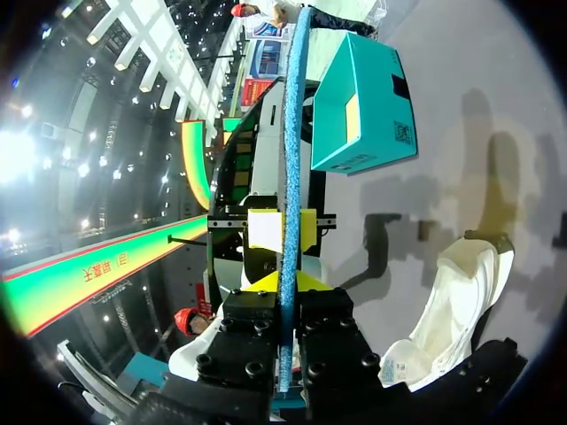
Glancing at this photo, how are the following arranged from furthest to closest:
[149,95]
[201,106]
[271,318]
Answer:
[201,106] → [149,95] → [271,318]

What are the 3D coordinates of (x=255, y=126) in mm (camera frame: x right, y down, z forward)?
(-467, -1137, 2547)

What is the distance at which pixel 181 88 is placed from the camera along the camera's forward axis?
16.656ft

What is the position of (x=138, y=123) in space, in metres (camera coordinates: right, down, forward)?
(-4.638, -2.515, 4.069)

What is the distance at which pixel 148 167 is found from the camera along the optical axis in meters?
4.838

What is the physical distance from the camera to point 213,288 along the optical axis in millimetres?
2599

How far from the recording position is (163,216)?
222.74 inches

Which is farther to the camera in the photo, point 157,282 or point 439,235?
point 157,282

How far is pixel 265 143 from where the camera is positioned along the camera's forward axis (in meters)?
2.523

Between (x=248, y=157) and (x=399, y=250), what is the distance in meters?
2.545

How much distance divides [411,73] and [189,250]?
700.0cm

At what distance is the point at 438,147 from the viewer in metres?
0.243

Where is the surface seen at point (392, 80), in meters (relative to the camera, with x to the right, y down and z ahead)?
(0.224, -0.266, 0.292)

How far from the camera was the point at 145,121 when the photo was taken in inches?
169.80

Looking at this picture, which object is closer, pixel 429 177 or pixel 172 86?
pixel 429 177

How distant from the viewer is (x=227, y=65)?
5815mm

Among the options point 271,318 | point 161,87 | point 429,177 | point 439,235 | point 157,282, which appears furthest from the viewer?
point 157,282

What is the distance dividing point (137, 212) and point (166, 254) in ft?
6.184

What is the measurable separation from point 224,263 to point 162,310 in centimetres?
562.7

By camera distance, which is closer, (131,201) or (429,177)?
(429,177)

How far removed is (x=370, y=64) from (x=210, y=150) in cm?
652.9

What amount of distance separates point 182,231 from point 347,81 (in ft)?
23.678

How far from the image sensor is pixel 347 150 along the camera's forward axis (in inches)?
14.28
